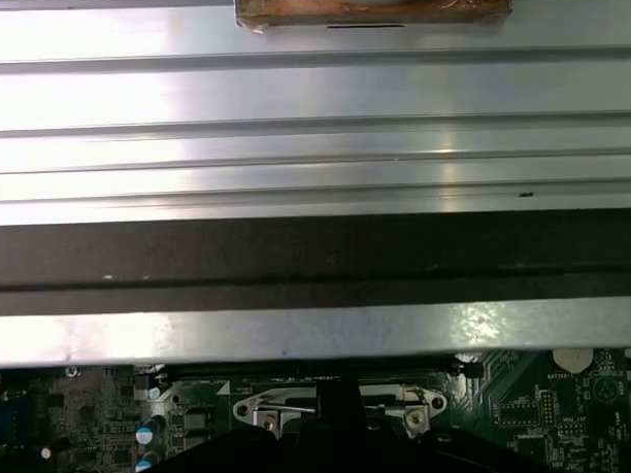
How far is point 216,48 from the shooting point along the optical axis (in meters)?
0.235

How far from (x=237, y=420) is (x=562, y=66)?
0.882ft

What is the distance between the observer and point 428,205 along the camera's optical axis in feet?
0.792

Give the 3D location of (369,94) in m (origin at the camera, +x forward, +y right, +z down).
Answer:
(0.238, 0.032, -0.083)

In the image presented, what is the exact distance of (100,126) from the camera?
9.16 inches

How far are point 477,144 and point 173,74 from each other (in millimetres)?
182

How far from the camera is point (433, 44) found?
0.782 ft

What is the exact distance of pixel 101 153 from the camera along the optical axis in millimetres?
236

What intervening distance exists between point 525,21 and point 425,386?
21.7 cm

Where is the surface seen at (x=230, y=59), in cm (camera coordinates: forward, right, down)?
(23.5, -4.9, -10.2)

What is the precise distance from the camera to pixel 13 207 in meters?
0.235

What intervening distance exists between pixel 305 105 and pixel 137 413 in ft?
0.607

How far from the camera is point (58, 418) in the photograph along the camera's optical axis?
194 millimetres

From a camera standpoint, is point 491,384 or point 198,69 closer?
point 491,384

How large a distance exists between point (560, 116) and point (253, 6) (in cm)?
19.1

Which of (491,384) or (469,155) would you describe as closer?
(491,384)

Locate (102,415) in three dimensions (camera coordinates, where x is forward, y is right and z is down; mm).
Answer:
(194, -102, 86)

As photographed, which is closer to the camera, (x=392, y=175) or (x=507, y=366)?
(x=507, y=366)

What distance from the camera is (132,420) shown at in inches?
7.64

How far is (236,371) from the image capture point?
195 mm

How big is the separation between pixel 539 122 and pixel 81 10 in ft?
0.907
